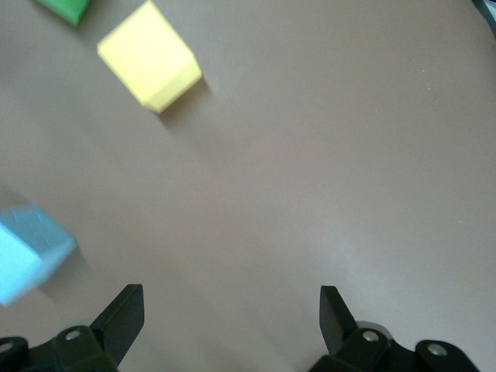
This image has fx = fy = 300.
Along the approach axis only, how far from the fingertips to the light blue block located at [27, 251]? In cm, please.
11.3

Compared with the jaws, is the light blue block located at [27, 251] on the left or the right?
left

